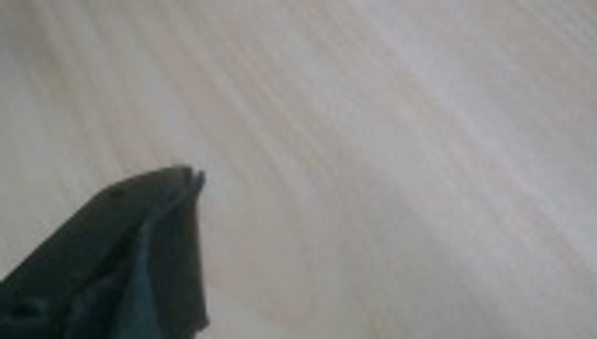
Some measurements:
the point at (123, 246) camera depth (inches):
3.2
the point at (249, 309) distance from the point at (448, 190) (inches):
1.7
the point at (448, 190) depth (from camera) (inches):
5.8
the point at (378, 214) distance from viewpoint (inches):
5.9
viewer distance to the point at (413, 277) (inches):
5.6
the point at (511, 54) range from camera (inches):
6.2
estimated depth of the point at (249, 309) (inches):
5.8
